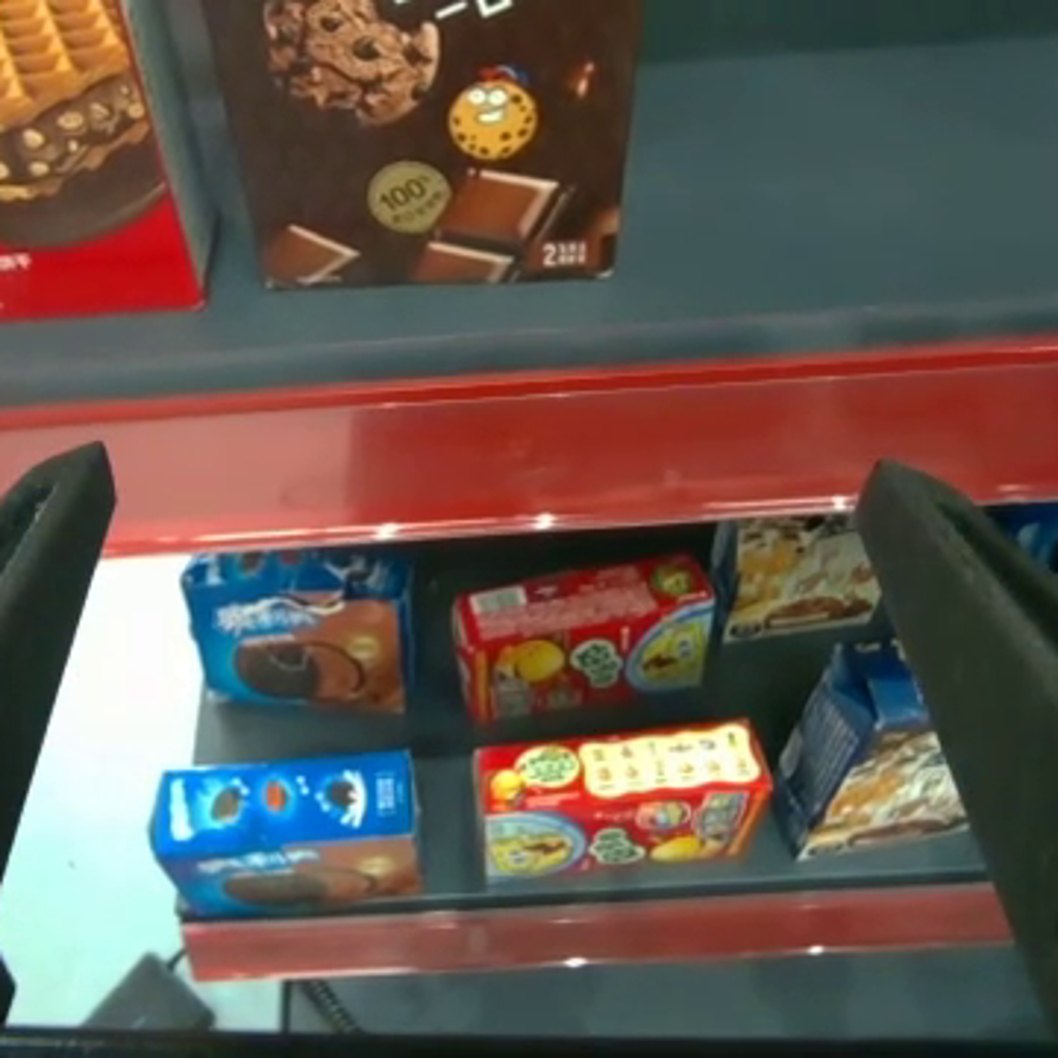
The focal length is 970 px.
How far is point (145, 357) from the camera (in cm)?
22.6
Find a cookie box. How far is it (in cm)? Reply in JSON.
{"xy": [589, 636], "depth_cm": 53.3}
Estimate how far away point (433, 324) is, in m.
0.226
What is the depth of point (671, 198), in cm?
25.5
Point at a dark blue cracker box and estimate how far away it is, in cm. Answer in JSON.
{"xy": [280, 839], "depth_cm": 46.3}
